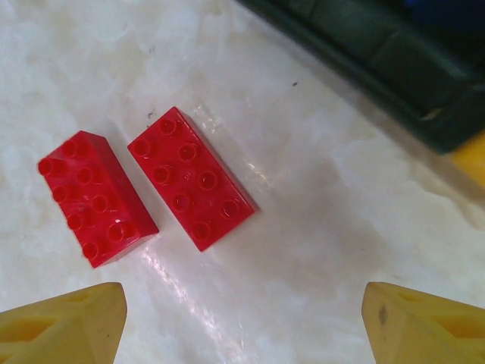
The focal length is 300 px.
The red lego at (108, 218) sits 14 centimeters from the camera.
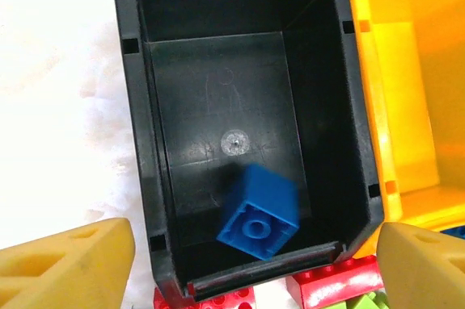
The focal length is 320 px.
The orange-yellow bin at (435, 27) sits 25 centimeters from the camera.
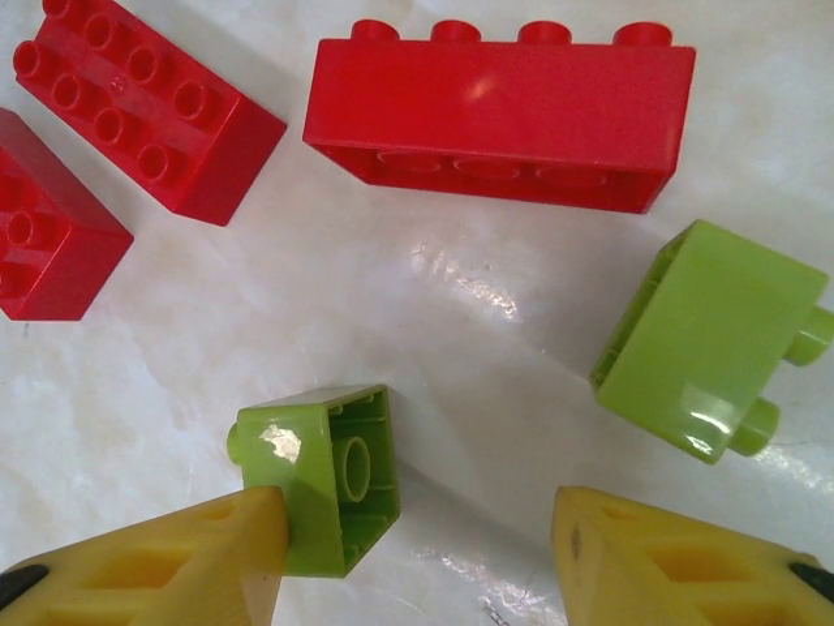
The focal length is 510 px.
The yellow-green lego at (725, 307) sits 7 centimeters from the camera.
